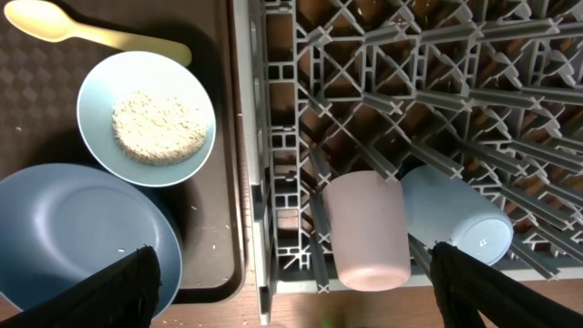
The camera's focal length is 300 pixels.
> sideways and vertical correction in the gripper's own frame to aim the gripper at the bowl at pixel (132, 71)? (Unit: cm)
It's 14.0 centimetres left and 3.7 centimetres up in the gripper's frame.
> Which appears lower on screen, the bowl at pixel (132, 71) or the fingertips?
In the photo, the fingertips appear lower than the bowl at pixel (132, 71).
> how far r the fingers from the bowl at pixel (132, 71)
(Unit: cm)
About 24.5 centimetres from the bowl at pixel (132, 71).
